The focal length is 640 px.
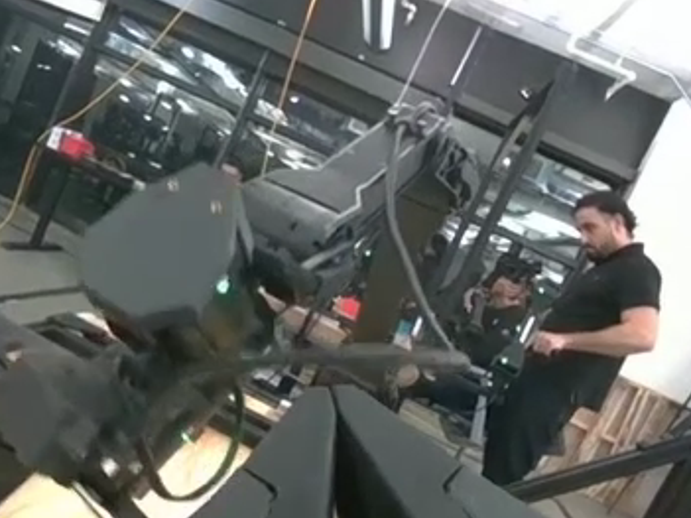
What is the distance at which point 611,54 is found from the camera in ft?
13.471

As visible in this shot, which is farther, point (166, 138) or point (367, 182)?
point (166, 138)

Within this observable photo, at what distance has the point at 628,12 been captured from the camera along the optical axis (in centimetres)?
367.4

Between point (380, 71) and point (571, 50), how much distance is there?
3.825 feet

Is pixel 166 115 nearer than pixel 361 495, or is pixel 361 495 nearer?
pixel 361 495

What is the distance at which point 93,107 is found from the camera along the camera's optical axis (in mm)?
4281

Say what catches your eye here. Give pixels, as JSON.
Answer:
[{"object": "person", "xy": [569, 359]}]

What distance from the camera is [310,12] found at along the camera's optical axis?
4.249 meters

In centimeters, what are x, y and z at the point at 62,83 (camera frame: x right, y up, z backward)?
(-196.8, 121.6, -429.3)

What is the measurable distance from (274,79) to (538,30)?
1659 mm

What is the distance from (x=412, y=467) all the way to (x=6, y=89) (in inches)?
196.82

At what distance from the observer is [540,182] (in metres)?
4.175

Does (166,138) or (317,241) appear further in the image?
(166,138)

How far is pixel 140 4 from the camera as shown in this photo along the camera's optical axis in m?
4.300

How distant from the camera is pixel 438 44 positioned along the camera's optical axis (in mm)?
4199

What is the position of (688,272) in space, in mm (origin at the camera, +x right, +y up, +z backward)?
(1966, -87, -3896)

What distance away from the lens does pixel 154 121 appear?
4237mm

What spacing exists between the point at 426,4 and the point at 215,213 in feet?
14.073
